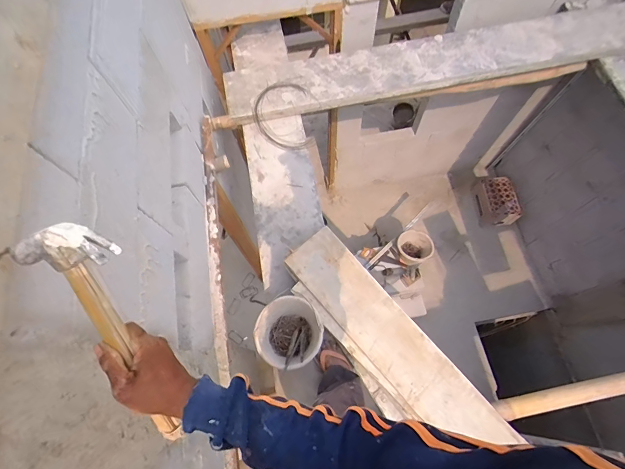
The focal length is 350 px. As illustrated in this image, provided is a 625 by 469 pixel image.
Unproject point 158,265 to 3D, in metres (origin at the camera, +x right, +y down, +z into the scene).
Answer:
(-0.392, 0.079, 0.880)

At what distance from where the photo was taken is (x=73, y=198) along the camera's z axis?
59.0cm

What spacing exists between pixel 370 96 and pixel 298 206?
757 millimetres

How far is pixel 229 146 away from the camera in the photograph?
2.75 m

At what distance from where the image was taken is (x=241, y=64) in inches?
81.39

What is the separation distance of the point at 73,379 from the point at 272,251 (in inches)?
41.72

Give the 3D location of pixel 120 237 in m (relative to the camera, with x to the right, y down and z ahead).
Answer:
(-0.397, 0.006, 0.714)

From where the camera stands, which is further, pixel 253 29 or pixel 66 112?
pixel 253 29

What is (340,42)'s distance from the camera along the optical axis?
84.58 inches

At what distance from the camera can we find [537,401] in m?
1.46

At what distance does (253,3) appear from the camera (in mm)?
1816

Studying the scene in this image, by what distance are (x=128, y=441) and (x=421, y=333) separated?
42.60 inches

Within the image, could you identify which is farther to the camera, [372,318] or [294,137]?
[294,137]

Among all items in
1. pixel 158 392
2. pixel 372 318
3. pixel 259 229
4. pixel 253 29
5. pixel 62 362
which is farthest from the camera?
pixel 253 29

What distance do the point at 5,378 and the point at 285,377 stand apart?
1120 mm

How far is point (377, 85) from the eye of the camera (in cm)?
187.7

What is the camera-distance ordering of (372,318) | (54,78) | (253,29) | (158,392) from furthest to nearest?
1. (253,29)
2. (372,318)
3. (54,78)
4. (158,392)

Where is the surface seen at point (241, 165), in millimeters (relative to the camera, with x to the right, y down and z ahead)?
(-571, -550, 2764)

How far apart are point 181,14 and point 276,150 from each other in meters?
0.80

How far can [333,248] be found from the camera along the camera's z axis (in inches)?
56.99

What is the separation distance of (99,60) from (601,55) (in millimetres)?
2600

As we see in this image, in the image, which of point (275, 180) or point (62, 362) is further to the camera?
point (275, 180)

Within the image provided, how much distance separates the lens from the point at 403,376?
4.327 ft
